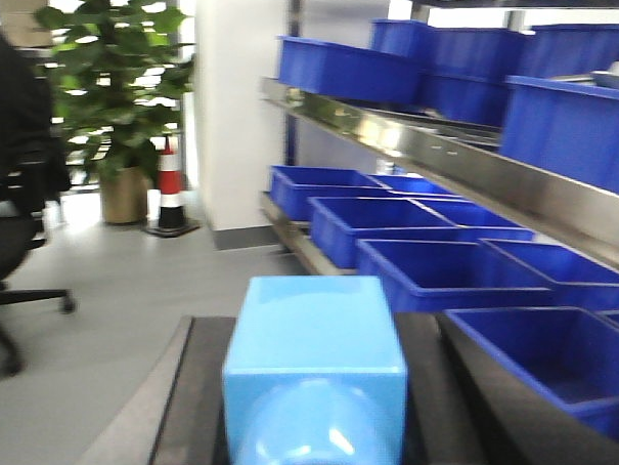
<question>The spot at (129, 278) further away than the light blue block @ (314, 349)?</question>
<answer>Yes.</answer>
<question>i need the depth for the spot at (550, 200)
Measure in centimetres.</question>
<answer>The depth is 84 centimetres.</answer>
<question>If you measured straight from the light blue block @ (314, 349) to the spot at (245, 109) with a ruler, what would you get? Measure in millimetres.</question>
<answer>About 2373 millimetres.</answer>
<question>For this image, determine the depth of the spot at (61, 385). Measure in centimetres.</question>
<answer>I'd say 172 centimetres.</answer>
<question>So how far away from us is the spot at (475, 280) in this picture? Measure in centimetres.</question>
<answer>The camera is 163 centimetres from the spot at (475, 280).</answer>
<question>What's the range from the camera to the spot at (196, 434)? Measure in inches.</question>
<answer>The camera is 3 inches from the spot at (196, 434).</answer>
